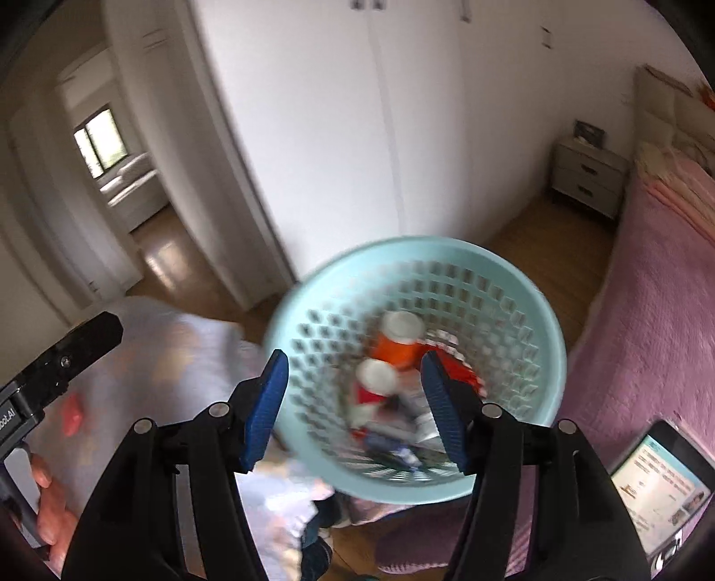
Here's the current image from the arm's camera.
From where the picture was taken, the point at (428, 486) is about 14 centimetres away.
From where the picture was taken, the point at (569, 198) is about 135 centimetres away.
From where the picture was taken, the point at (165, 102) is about 60 centimetres away.
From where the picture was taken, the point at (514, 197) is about 120 centimetres away.
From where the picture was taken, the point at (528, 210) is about 138 centimetres away.
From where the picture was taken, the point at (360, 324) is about 36 centimetres away.
